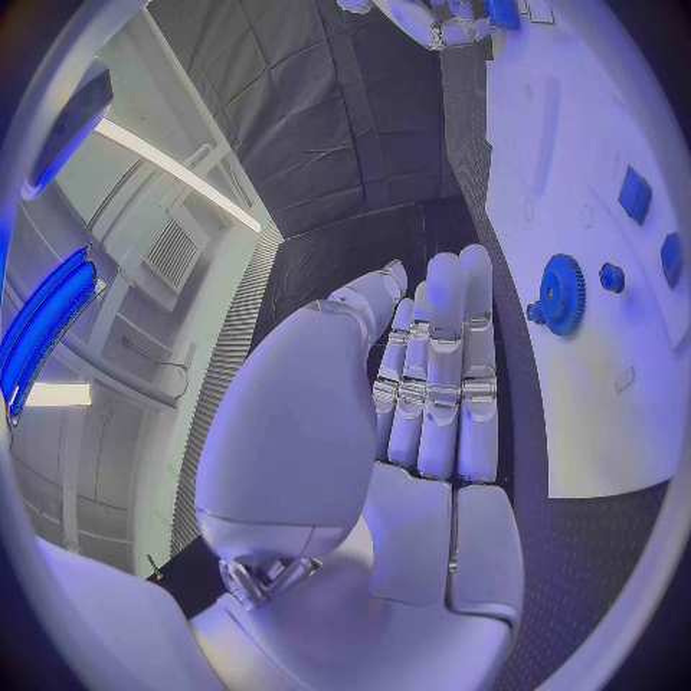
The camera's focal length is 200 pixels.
the surface at <295, 208> depth value ... 4ft
depth at the surface at <235, 351> ... 4ft
d(the surface at <192, 300>, the surface at <295, 208>) ... 4ft
depth at the surface at <269, 182> ... 4ft
more distant of the surface at <389, 130> / the surface at <216, 232> ... the surface at <216, 232>
camera-to-surface at <192, 300> distance ... 5ft
the surface at <244, 282> depth value ... 5ft
